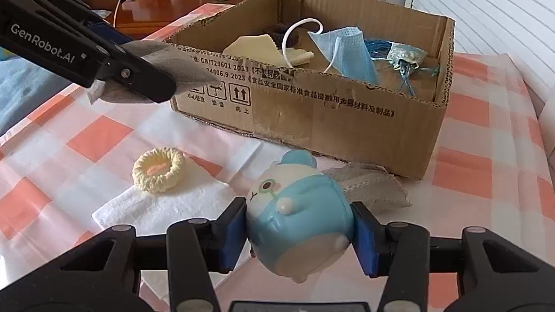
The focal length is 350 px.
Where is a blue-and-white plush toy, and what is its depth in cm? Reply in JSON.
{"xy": [300, 222], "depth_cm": 11.5}
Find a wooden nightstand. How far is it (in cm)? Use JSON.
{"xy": [161, 10], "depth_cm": 74.0}
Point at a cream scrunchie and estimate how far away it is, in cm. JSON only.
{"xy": [157, 170], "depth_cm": 26.4}
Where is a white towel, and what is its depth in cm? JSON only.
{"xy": [161, 208], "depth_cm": 24.1}
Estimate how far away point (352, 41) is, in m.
0.26
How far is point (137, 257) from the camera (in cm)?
8.0
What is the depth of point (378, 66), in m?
0.41
